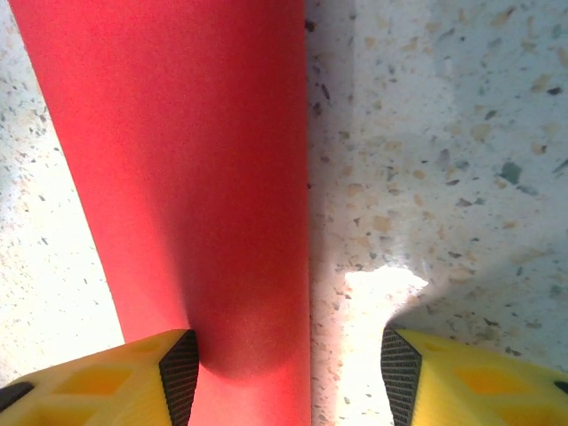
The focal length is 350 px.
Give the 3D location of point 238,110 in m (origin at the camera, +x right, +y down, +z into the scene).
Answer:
(-0.009, -0.020, 0.068)

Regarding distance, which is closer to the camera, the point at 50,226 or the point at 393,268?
the point at 393,268

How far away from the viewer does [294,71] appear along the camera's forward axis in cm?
6.8

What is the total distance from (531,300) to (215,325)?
2.90 inches

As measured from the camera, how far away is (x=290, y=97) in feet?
0.227

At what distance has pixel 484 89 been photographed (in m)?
0.061

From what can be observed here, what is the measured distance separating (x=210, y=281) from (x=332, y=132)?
46 millimetres

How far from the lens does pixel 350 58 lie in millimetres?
70

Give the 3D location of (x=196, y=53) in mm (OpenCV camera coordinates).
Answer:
(-16, -30, 65)

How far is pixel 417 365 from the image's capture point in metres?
0.070

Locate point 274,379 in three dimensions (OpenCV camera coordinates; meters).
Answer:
(-0.003, 0.048, 0.099)

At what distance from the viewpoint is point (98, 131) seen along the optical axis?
0.289 ft

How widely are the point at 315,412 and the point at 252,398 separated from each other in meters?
0.030

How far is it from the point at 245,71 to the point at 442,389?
67mm

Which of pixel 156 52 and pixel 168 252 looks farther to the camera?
pixel 168 252

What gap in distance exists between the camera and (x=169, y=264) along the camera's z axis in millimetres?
93

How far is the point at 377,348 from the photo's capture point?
9.5 centimetres

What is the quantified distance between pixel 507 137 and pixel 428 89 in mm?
16

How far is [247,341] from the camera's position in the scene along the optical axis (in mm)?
92

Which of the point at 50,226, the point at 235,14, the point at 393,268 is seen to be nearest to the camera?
the point at 235,14

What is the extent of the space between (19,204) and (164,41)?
14.6cm

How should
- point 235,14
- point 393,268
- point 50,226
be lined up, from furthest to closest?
point 50,226
point 393,268
point 235,14

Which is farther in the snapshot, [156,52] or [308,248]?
[308,248]
